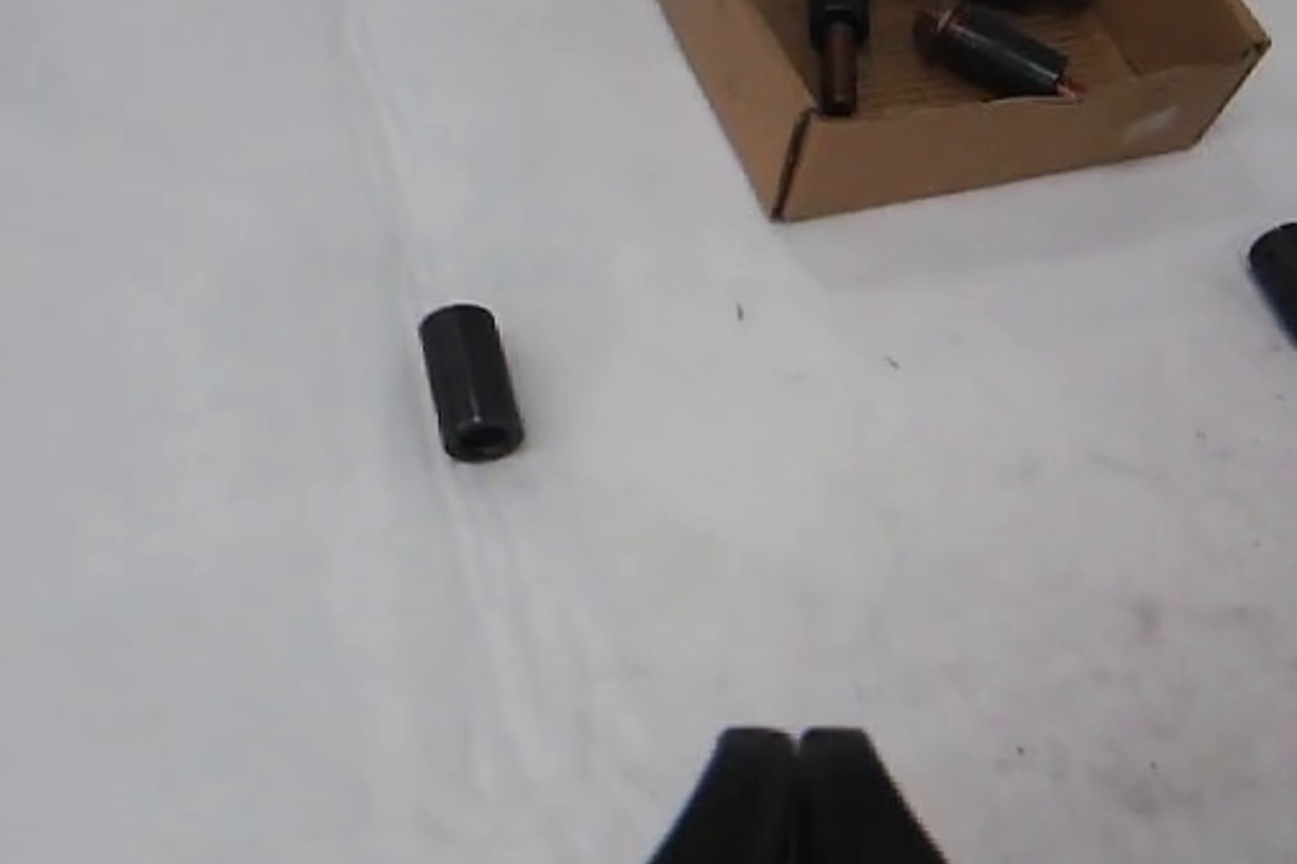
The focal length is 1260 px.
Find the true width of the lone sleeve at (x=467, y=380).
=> 0.7 inches.
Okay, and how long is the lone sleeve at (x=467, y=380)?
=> 1.4 inches.
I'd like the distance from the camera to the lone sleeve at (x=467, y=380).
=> 11.1 inches.
